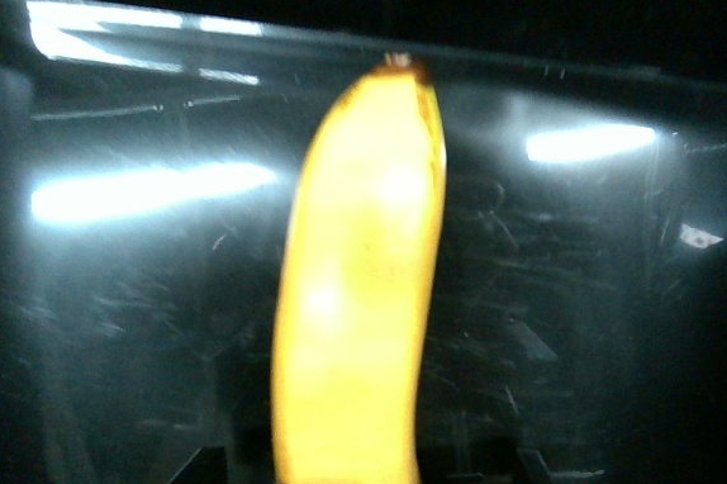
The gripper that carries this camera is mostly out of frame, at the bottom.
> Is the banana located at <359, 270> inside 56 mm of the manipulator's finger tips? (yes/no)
no
